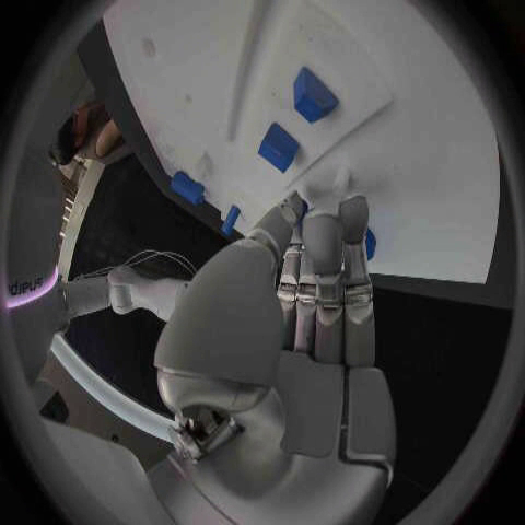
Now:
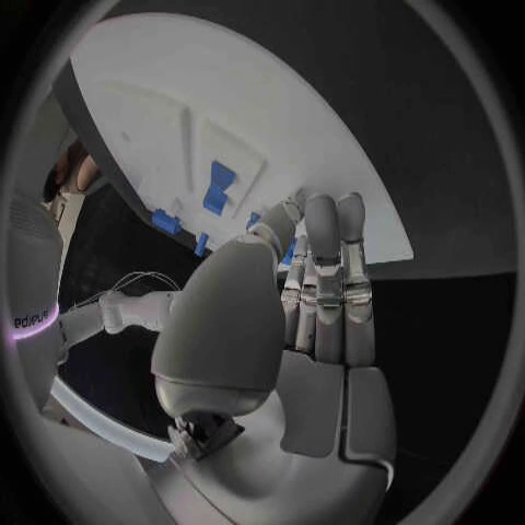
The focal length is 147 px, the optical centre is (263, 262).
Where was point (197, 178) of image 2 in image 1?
[247, 111]
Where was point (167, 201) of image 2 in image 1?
[192, 159]
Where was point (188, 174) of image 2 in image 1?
[234, 101]
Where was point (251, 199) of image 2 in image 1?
[329, 157]
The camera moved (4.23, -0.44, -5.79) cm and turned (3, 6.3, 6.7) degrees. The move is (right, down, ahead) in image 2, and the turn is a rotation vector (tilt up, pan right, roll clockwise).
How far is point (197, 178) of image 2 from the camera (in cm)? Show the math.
Match in image 1: (247, 111)
Lens distortion: too large to triangulate
Depth ≈ 14.2 cm
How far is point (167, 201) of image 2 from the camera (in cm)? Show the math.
Match in image 1: (192, 159)
Lens distortion: too large to triangulate
Depth ≈ 21.3 cm
